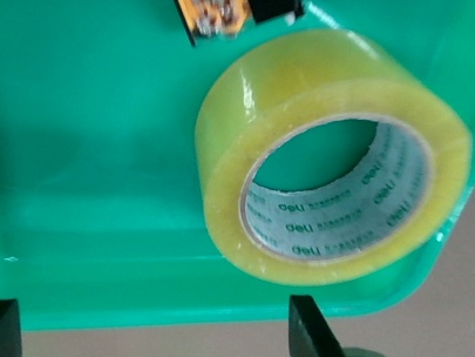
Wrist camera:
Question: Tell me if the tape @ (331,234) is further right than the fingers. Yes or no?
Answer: yes

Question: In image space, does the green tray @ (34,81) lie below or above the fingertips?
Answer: above

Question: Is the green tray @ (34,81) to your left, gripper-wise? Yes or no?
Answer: yes

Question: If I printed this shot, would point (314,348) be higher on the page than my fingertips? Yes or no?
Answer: no

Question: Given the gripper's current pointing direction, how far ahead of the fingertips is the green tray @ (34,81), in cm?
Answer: 4.5cm

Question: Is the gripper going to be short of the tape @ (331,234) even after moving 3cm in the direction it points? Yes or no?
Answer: yes

